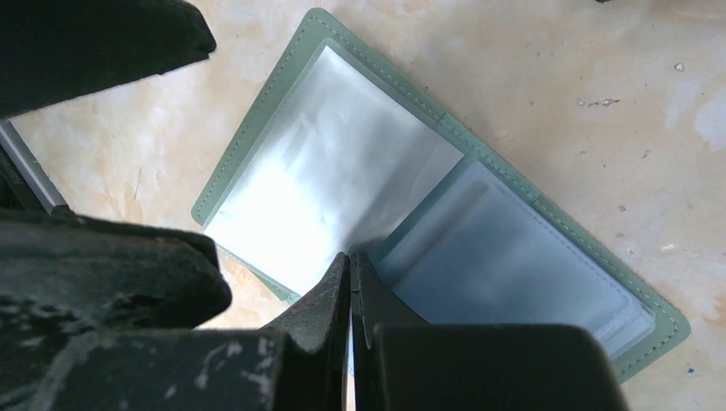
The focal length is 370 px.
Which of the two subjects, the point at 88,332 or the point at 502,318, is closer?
the point at 88,332

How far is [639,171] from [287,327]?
0.371 ft

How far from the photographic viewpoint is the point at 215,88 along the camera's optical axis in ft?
0.593

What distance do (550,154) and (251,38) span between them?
0.137 m

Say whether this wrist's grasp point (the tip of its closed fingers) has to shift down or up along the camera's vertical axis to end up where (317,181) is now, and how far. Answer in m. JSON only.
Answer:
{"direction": "up", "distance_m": 0.031}

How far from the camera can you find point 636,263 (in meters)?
0.115

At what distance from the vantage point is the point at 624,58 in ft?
0.367

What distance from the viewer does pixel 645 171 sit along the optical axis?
11.2cm

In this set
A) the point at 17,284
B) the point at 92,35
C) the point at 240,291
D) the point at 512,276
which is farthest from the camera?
the point at 240,291

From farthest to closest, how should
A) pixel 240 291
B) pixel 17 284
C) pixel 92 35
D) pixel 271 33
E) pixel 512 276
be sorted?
pixel 240 291
pixel 271 33
pixel 512 276
pixel 92 35
pixel 17 284

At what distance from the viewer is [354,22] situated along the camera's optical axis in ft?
0.485

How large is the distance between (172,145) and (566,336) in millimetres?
208

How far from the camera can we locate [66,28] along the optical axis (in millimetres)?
90

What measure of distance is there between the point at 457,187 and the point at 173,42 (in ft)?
0.322

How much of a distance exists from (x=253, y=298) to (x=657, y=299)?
0.530ft

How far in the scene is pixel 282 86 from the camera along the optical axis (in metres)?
0.161

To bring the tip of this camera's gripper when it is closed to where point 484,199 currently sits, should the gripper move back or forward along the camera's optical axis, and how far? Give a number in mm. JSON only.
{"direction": "back", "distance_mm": 22}

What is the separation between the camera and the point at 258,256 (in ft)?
0.552

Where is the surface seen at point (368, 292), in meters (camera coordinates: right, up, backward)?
(0.001, -0.022, -0.098)

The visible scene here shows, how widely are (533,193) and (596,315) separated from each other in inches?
1.68

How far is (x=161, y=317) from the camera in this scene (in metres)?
0.040

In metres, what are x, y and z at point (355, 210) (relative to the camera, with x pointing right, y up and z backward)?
(-0.003, -0.001, -0.148)

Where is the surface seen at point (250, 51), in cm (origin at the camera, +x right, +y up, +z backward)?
(-5.2, 7.2, -17.0)

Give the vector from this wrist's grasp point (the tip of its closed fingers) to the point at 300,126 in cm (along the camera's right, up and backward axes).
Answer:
(-2.2, 5.4, -0.3)

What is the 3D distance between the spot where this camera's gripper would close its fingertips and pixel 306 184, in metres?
0.036

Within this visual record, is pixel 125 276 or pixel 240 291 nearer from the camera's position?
pixel 125 276
